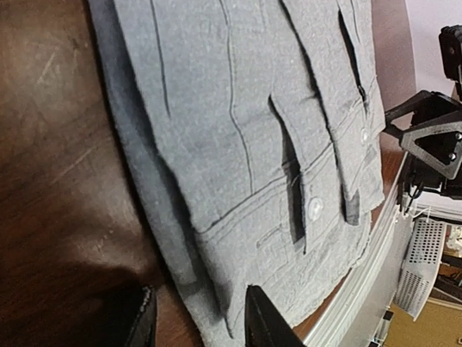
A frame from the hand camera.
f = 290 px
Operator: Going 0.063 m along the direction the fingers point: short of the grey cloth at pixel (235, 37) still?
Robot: No.
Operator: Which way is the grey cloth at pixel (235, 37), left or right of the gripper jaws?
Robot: Right, judging by the image.
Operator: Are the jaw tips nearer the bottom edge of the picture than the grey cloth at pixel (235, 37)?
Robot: Yes.
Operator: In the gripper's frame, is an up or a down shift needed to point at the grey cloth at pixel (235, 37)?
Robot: The gripper should go up.
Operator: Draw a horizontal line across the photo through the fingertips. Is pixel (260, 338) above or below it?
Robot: In the photo, pixel (260, 338) is below the fingertips.
